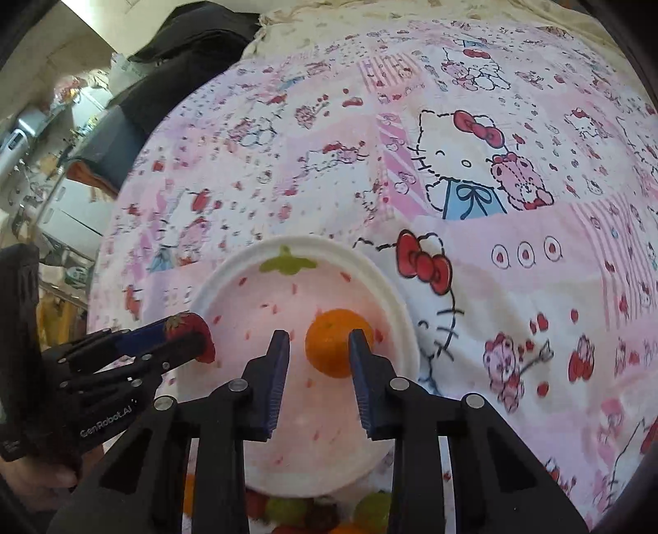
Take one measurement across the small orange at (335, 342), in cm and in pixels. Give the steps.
Real span: about 4.5 cm
Edge pixels: (316, 369), (357, 313)
Span in pixels = sqrt((357 - 316)^2 + (369 - 313)^2) = 69 px
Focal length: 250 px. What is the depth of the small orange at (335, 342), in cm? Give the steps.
Depth = focal length * real span / span in pixels = 250 * 4.5 / 69 = 16.3 cm
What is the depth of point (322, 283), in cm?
19.3
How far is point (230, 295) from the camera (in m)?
0.217
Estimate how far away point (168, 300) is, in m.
0.245
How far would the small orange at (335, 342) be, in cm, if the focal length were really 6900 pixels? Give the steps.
Depth = focal length * real span / span in pixels = 6900 * 4.5 / 69 = 450.0 cm
